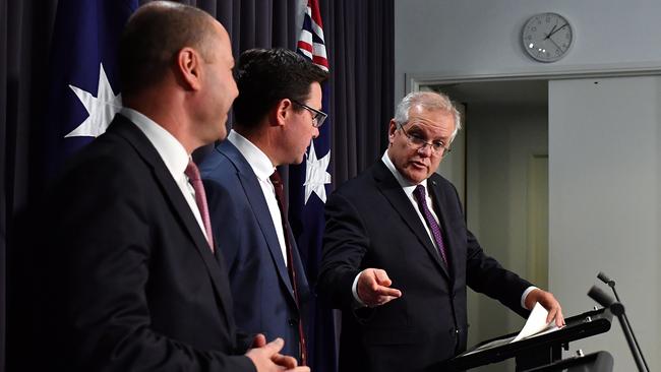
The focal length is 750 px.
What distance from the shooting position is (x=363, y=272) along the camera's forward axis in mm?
1718

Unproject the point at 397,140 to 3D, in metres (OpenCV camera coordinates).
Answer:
(0.21, -0.14, 2.34)

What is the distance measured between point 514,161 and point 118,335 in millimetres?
5312

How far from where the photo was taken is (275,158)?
5.63ft

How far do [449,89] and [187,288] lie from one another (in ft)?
13.2

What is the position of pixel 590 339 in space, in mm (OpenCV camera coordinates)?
(1410, 836, 4094)

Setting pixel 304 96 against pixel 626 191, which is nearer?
pixel 304 96

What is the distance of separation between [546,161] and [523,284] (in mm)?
3820

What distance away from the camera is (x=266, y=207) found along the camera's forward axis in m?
1.64

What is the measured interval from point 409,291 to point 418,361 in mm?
198

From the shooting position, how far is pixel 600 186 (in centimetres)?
409

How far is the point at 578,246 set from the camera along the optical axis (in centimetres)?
412

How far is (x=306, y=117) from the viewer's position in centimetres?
173

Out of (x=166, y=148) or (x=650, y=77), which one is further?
(x=650, y=77)

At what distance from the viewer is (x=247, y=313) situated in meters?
1.54

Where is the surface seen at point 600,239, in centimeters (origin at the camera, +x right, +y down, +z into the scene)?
(146, 29, 408)

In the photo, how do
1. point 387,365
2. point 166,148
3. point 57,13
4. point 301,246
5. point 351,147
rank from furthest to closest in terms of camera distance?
point 351,147, point 301,246, point 387,365, point 57,13, point 166,148

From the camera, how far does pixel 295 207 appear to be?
9.40 feet

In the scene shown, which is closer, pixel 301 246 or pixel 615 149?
pixel 301 246

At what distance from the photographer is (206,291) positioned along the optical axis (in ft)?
3.50

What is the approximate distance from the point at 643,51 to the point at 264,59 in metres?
2.91

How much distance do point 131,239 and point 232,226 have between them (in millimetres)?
583

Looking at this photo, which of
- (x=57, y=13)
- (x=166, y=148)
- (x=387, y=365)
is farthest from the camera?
(x=387, y=365)
